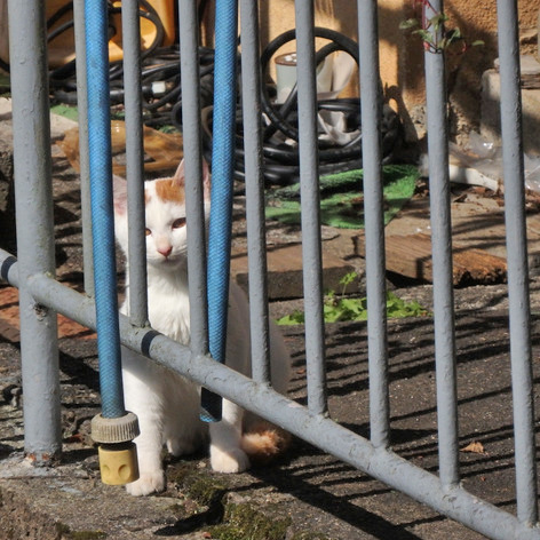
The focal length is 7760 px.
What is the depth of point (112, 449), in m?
6.537
